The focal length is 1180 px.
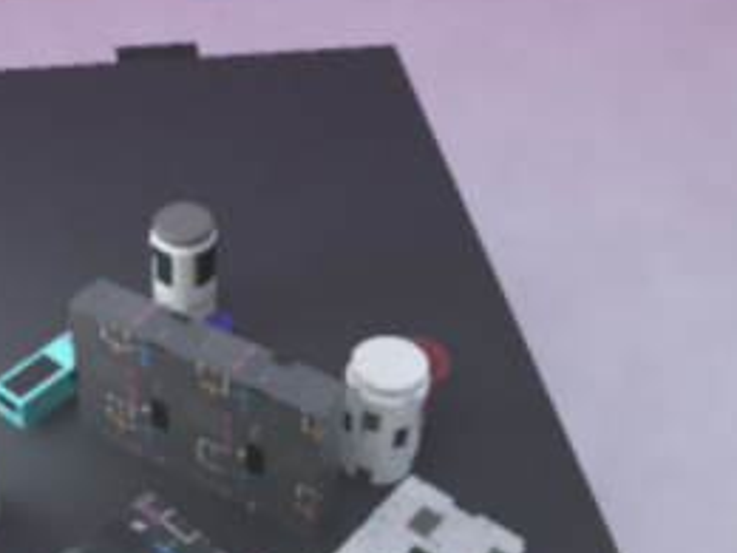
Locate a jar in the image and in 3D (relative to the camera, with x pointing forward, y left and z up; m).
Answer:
(185, 259), at (1.323, 0.207, 0.020)

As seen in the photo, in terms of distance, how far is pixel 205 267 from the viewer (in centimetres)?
134.5

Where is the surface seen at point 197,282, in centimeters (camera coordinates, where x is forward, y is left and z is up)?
(134.9, 19.8, -0.5)

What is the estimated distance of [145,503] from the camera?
1.135m

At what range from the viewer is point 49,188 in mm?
1609

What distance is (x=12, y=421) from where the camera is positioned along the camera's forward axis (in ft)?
4.184

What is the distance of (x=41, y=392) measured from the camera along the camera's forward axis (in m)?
1.264

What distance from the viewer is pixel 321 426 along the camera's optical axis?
3.566ft

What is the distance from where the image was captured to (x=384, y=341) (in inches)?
47.85

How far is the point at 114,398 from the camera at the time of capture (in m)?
1.216
